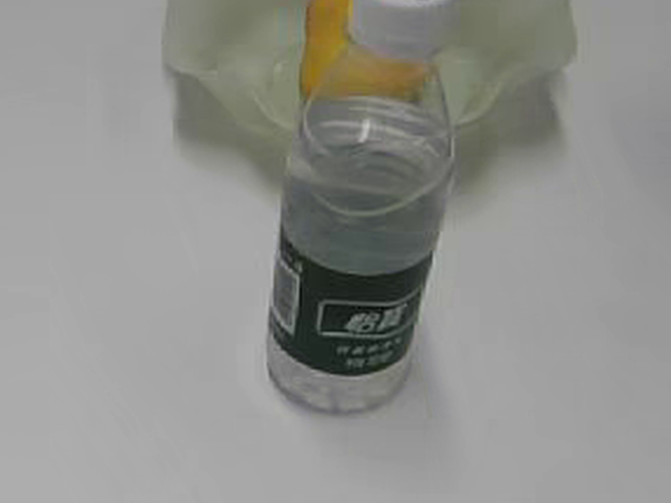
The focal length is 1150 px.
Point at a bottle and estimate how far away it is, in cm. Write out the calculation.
Position in the image: (368, 181)
Edges: (289, 167), (444, 200)
Apparent size = sqrt((444 - 289)**2 + (200 - 167)**2) = 158 px
Physical size ~ 5.3 cm
Distance = focal length * physical size / apparent size = 1150 * 5.3 / 158 = 38.6 cm
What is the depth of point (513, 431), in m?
0.449
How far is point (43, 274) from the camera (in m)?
0.506
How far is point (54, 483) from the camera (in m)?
0.428
